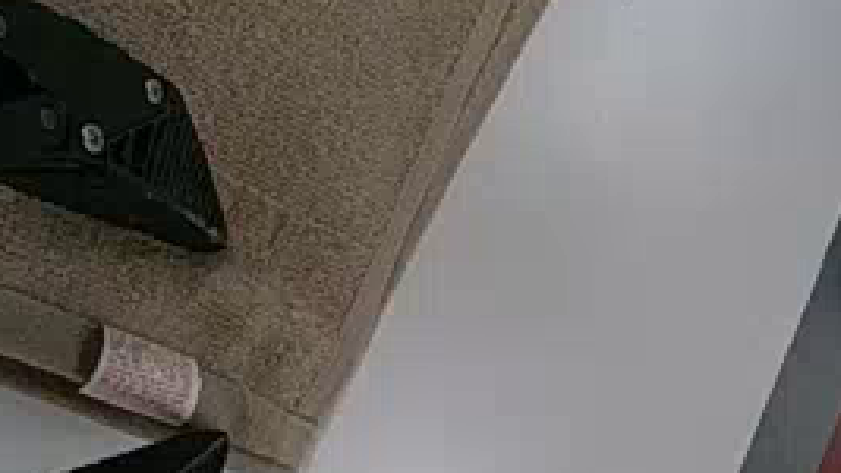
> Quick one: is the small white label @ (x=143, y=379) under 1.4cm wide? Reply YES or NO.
NO
